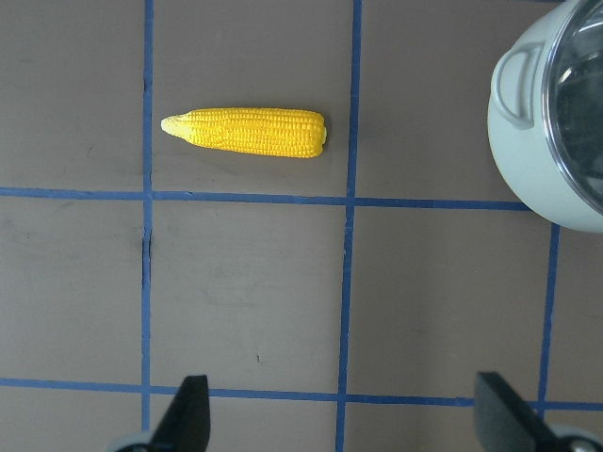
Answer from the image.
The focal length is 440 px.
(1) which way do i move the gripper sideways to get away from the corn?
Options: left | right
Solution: right
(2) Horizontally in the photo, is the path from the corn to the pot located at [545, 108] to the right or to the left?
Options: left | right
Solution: right
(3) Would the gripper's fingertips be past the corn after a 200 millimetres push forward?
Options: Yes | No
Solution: No
